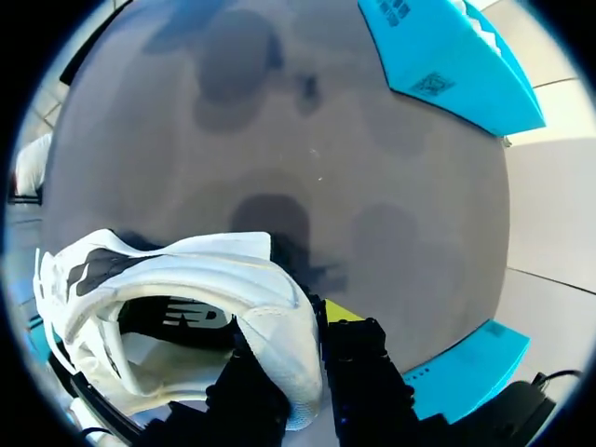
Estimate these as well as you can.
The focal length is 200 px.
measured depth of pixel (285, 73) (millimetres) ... 157
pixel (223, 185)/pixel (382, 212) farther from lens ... pixel (382, 212)
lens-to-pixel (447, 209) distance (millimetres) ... 210
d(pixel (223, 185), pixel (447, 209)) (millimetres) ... 260
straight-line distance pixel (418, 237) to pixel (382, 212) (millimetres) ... 59
